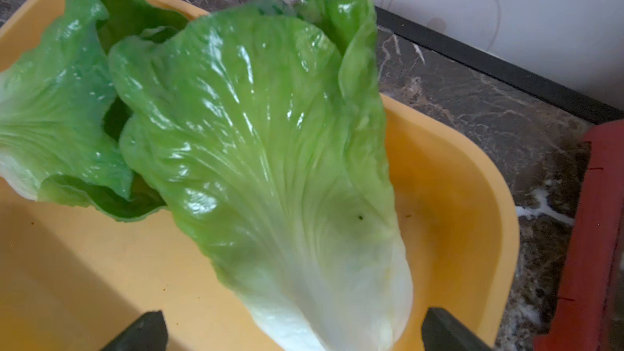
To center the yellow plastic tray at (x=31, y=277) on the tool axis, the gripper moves 21cm left and 8cm down.
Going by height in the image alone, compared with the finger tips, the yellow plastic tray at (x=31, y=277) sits higher.
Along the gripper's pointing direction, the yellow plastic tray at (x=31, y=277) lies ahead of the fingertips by 9cm.
